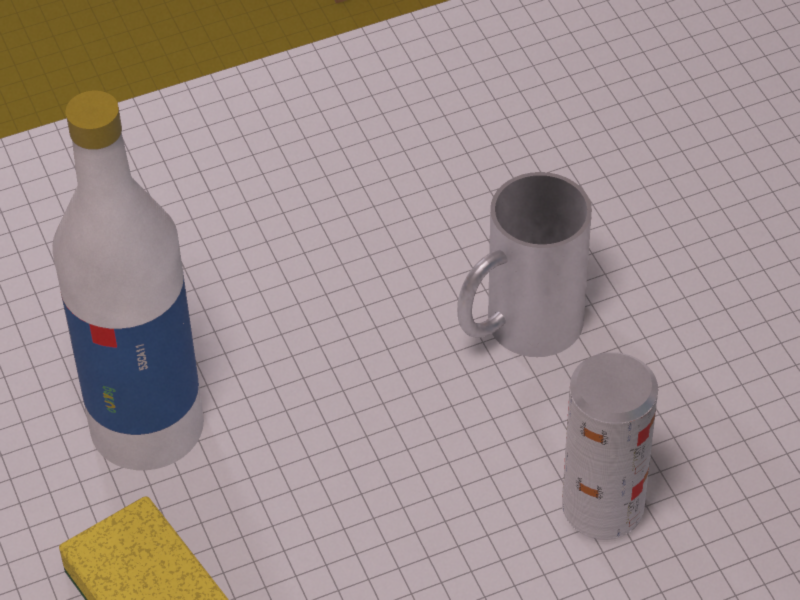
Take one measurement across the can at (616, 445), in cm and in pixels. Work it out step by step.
Physical span ≈ 5.1 cm
Edges: (566, 442), (650, 448)
Span in the image = √((650 − 566)² + (448 − 442)²) = 84 px
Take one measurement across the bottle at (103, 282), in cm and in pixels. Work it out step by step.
Physical span ≈ 7.5 cm
Edges: (60, 289), (182, 271)
Span in the image = √((182 − 60)² + (289 − 271)²) = 123 px
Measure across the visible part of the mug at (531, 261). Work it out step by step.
Physical span ≈ 7.0 cm
Edges: (489, 247), (586, 281)
Span in the image = √((586 − 489)² + (281 − 247)²) = 103 px
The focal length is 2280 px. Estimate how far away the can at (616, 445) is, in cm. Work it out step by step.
Depth = focal length × physical span ÷ span in the image = 2280 × 5.1 ÷ 84 = 138.4 cm
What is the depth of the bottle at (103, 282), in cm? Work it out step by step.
Depth = focal length × physical span ÷ span in the image = 2280 × 7.5 ÷ 123 = 139.0 cm
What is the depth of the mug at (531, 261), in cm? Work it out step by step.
Depth = focal length × physical span ÷ span in the image = 2280 × 7.0 ÷ 103 = 155.0 cm
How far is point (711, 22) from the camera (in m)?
1.75
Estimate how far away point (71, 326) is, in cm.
140.5
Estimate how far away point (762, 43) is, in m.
1.74
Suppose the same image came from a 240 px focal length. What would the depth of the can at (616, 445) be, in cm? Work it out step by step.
Depth = focal length × physical span ÷ span in the image = 240 × 5.1 ÷ 84 = 14.6 cm
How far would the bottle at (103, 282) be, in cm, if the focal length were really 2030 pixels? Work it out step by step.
Depth = focal length × physical span ÷ span in the image = 2030 × 7.5 ÷ 123 = 123.8 cm
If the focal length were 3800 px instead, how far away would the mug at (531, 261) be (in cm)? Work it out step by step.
Depth = focal length × physical span ÷ span in the image = 3800 × 7.0 ÷ 103 = 258.3 cm
